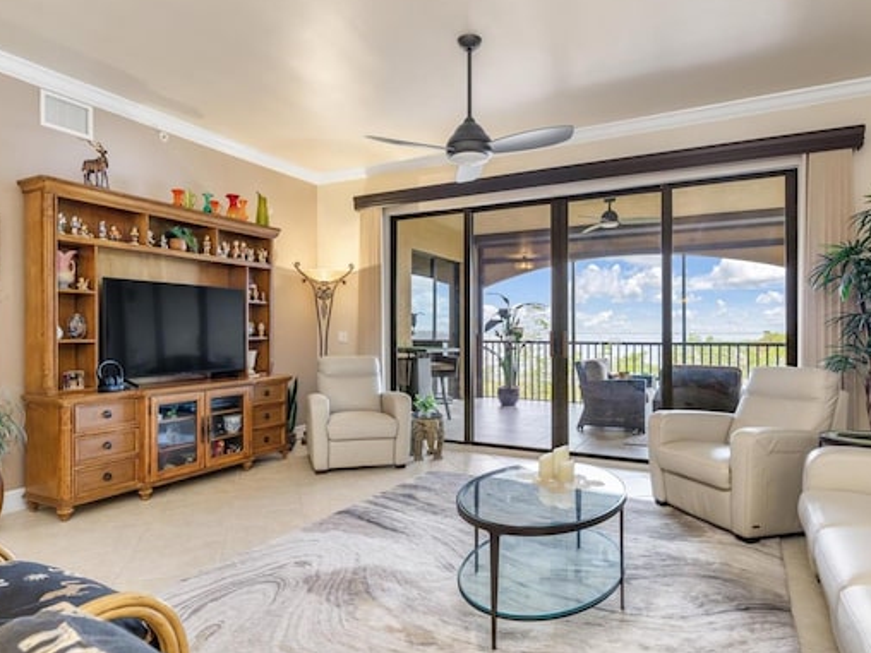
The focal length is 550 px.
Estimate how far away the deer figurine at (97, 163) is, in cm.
380.9
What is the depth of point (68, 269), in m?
3.704
